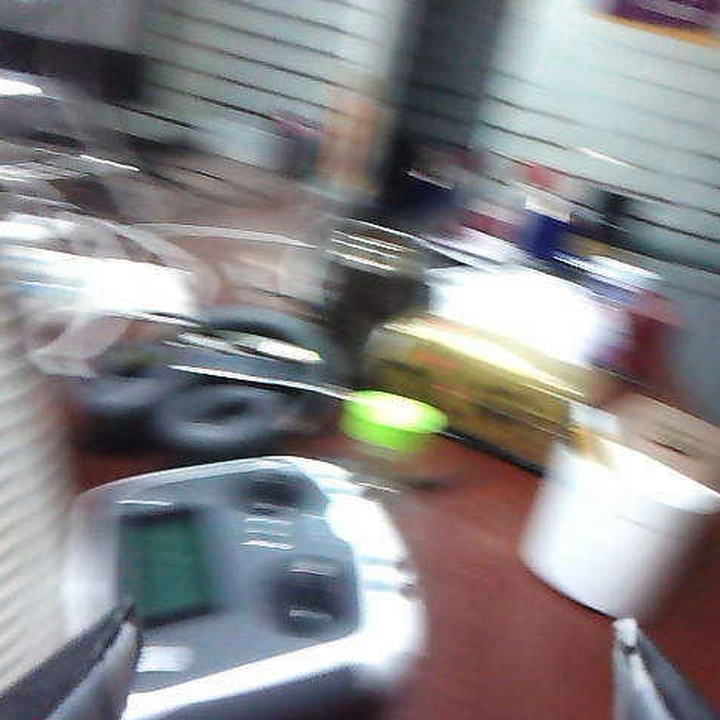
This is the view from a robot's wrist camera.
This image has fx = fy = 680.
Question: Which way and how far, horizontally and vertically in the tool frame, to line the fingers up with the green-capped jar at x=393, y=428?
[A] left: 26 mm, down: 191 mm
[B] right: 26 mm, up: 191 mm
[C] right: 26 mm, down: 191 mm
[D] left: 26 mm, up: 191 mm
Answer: [A]

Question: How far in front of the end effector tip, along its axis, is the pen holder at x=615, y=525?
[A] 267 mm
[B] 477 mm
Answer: [A]

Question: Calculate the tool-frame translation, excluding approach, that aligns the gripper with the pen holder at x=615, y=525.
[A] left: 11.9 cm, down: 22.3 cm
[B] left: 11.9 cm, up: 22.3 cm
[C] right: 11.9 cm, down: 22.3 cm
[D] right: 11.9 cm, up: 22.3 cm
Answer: [C]

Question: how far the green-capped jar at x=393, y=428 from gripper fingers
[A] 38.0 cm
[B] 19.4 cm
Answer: [A]

